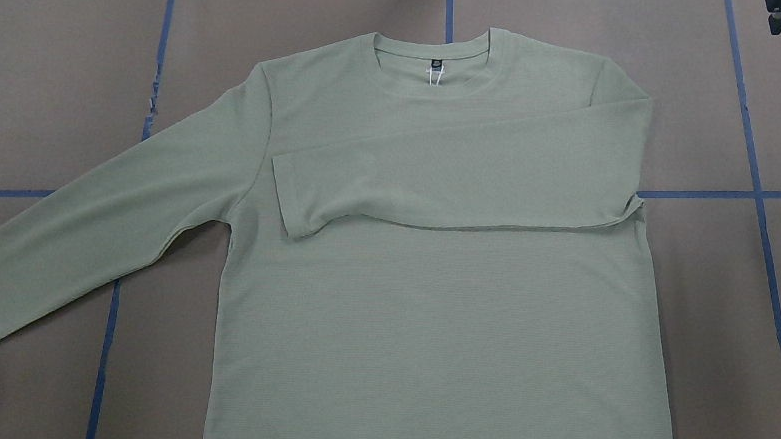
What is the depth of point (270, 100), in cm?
93.5
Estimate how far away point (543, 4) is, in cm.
101.0
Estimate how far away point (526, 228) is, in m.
0.882
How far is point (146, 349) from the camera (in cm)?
82.3
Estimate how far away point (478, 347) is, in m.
0.825
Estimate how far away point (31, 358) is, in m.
0.818
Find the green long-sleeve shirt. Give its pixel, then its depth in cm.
(430, 320), 83.5 cm
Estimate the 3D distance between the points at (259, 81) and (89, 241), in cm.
29.9
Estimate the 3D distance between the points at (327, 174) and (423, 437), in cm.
35.7
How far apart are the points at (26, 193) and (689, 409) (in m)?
0.862
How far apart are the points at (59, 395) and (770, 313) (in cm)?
84.0
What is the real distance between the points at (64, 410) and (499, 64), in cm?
69.5
